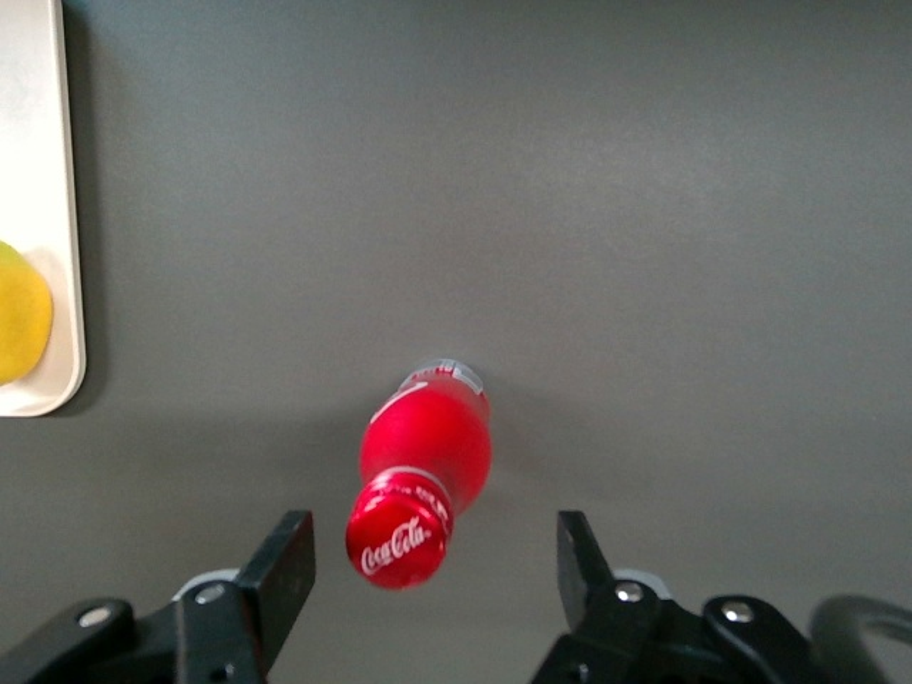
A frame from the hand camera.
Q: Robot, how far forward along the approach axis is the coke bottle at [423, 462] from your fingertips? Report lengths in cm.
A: Roughly 1.0 cm ahead of the tips.
